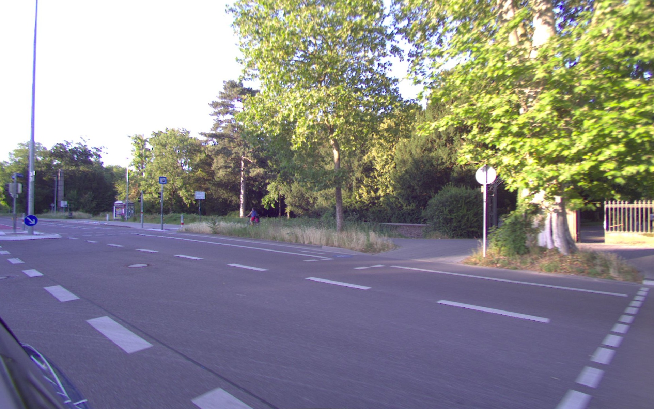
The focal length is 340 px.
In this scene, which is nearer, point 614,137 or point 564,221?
point 614,137

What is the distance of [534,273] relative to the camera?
9.21 metres

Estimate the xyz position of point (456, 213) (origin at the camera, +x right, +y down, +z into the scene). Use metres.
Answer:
(8.41, 0.64, 21.26)

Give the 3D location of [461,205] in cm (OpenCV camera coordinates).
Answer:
(876, 9, 2135)

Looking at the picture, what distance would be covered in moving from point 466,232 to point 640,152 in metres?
13.4

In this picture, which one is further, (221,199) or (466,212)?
(221,199)

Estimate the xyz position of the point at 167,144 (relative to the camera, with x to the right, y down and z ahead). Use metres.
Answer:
(-28.55, -10.51, 62.77)

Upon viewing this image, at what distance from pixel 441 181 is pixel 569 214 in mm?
19061

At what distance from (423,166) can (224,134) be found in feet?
142

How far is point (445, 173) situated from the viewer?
3022cm

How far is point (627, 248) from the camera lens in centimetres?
1439

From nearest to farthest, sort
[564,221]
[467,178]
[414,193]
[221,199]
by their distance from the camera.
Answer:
[564,221] → [467,178] → [414,193] → [221,199]

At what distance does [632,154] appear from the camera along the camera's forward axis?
8331 mm

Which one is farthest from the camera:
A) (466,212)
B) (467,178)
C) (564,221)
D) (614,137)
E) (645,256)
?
(467,178)

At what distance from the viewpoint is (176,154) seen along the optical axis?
6911cm

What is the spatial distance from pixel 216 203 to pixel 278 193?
1609cm

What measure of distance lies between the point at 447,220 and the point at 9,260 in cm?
2079

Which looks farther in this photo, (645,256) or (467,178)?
(467,178)

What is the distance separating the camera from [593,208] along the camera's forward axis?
9.52 metres

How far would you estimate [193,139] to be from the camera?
6463cm

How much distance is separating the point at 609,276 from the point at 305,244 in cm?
1061

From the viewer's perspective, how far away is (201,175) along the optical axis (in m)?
79.2

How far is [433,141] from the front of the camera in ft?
103
